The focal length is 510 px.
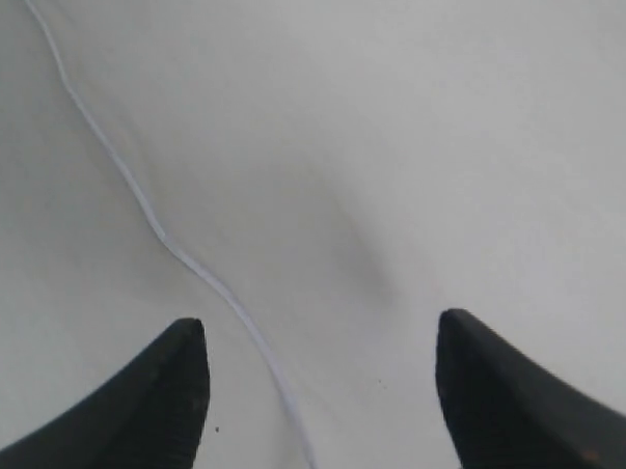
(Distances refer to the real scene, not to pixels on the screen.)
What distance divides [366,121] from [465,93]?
0.036 metres

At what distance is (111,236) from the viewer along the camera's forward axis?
0.554 feet

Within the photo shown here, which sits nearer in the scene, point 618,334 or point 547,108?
point 618,334

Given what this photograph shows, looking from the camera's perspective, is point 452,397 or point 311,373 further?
point 311,373

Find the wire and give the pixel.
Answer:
[137, 191]

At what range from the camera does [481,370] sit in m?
0.092

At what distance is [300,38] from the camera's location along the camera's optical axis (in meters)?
0.191

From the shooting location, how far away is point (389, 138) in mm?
175

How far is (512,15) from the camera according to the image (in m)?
0.189

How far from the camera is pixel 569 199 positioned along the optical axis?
0.541ft

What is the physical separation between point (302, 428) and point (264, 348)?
24 millimetres

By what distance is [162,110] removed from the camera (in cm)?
18.4

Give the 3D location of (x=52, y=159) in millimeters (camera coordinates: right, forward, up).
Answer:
(-91, 179, 26)

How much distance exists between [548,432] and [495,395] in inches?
0.47

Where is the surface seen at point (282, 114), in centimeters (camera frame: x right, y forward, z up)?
(-1.1, 18.0, 4.3)

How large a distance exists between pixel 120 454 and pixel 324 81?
0.147m

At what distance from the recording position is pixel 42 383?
0.506ft

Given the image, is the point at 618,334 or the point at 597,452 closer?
the point at 597,452
